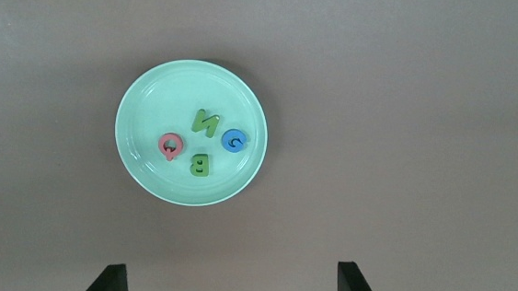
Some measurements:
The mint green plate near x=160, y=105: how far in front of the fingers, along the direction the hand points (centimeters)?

Roughly 32.2 centimeters.

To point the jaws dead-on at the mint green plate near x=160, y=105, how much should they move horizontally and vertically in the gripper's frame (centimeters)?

Left: 11.3 centimeters / up: 6.9 centimeters.

